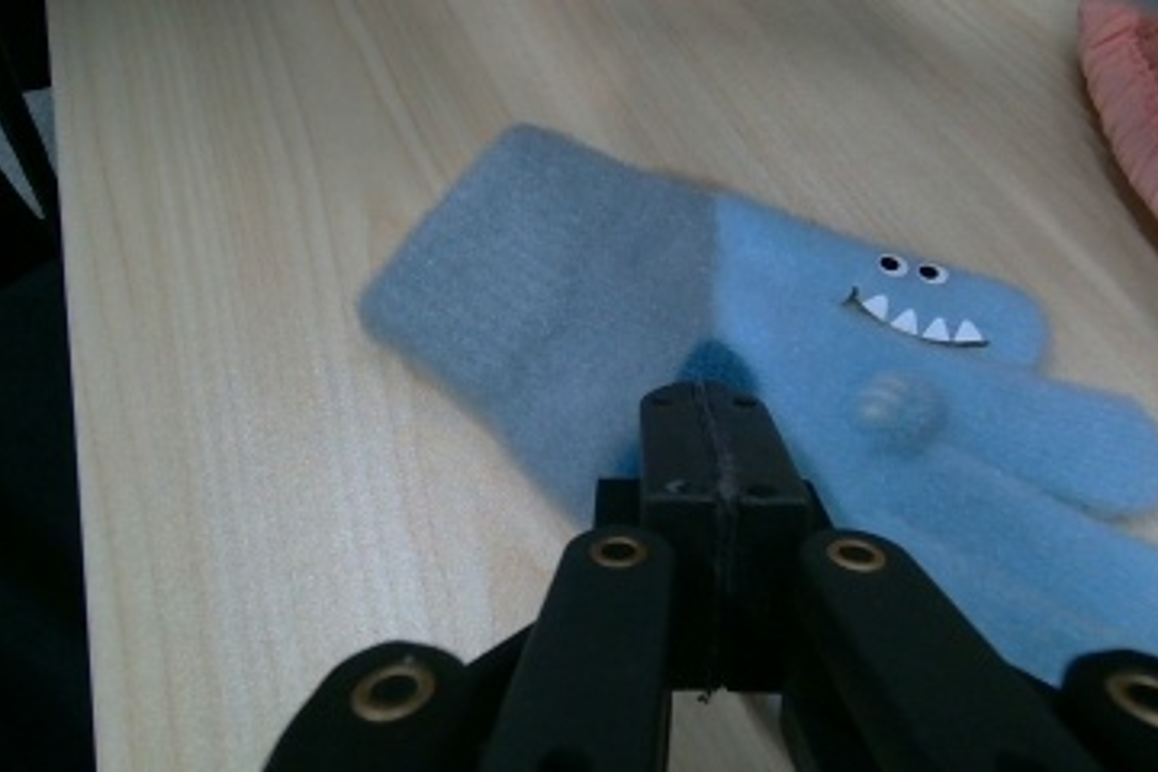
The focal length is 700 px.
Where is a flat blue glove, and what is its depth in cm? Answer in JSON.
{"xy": [780, 345], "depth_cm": 12.4}
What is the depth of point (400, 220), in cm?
15.2
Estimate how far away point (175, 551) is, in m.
0.123
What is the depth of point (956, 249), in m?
0.131
